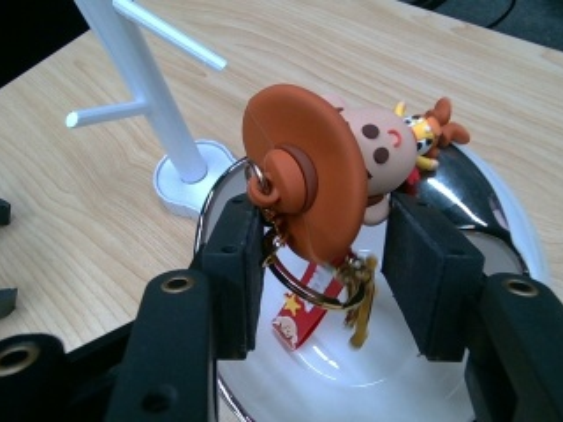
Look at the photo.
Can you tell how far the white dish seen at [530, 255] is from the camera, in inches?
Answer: I'd say 4.2 inches.
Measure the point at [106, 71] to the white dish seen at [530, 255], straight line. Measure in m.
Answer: About 0.394 metres, straight-line.
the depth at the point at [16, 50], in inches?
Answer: Around 23.2 inches.
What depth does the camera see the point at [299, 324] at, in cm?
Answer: Depth: 18.7 centimetres.
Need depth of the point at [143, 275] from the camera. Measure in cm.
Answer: Looks like 25.2 centimetres.
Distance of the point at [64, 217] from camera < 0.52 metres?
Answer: Yep
